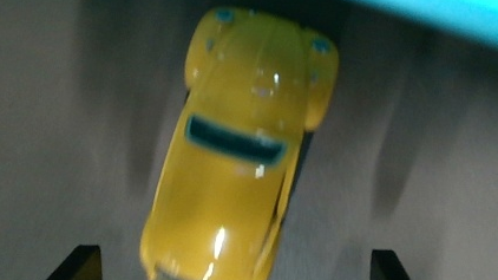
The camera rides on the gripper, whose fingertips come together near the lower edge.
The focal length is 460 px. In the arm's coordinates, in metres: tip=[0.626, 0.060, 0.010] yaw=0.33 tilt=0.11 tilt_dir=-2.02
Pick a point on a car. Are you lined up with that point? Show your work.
Car: at (244, 191)
Spot straight below the gripper: (237, 275)
Offset right in the picture ≈ 0.006 m
Offset up in the picture ≈ 0.038 m
Picture right, in the arm's axes = (cos(yaw), sin(yaw)) = (cos(0.33), sin(0.33)) = (0.946, 0.324)
Picture up, in the arm's axes = (-sin(yaw), cos(yaw)) = (-0.324, 0.946)
Move = offset right · picture right + offset up · picture up = 0.006 · (0.946, 0.324) + 0.038 · (-0.324, 0.946) = (-0.007, 0.038) m
New position = tip + move = (0.626, 0.060) + (-0.007, 0.038) = (0.619, 0.098) m
Distance to move = √((-0.007)² + 0.038²) = 0.039 m
Lined up (within 0.02 m)? 0.039 ≥ 0.02, so no
